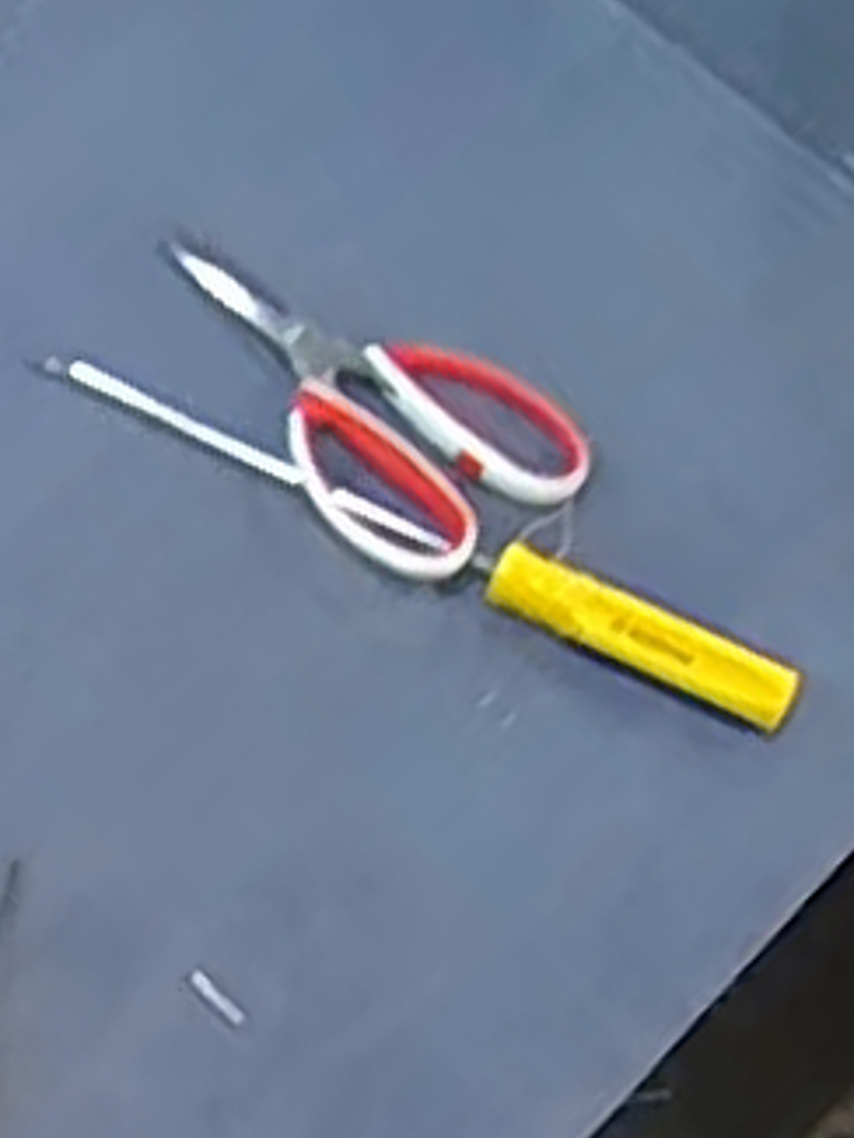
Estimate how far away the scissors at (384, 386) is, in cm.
80.1
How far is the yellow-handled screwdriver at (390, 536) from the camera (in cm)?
76.4
